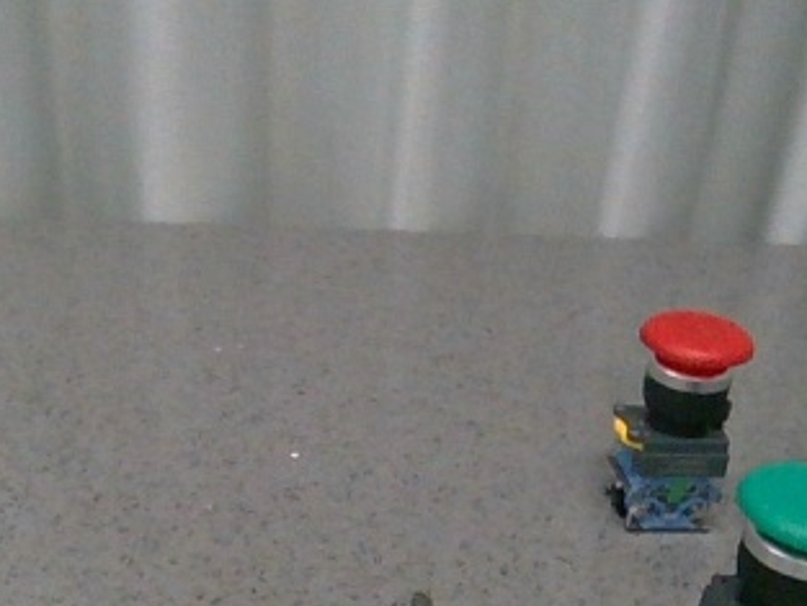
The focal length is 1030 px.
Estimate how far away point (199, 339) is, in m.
0.528
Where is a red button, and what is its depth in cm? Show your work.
Pixel: (692, 344)
Edges: (645, 344), (754, 344)
Span in the image = 754 - 645 = 109 px
Physical span ~ 3.6 cm
Depth = focal length * physical span / span in the image = 1030 * 3.6 / 109 = 34.0 cm
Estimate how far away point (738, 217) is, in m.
0.689
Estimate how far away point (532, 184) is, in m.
0.681
